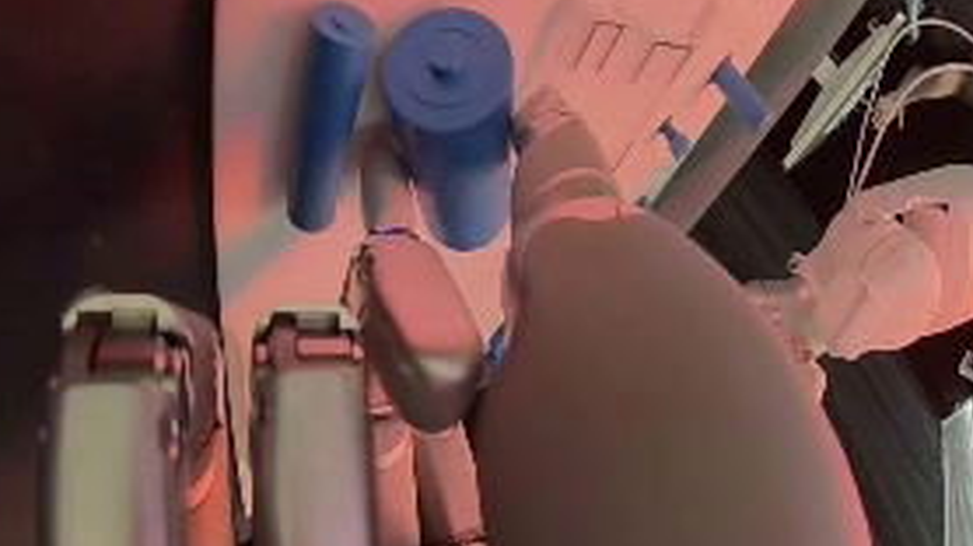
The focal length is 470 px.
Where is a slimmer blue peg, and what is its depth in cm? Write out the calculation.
Position in the image: (330, 110)
Endpoints: (309, 230), (346, 6)
Apparent span = √((346 − 309)² + (230 − 6)²) = 227 px
Physical span ≈ 4.8 cm
Distance = focal length × physical span ÷ apparent span = 470 × 4.8 ÷ 227 = 9.9 cm
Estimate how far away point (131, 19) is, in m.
0.07
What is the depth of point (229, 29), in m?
0.08
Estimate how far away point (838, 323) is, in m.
0.31
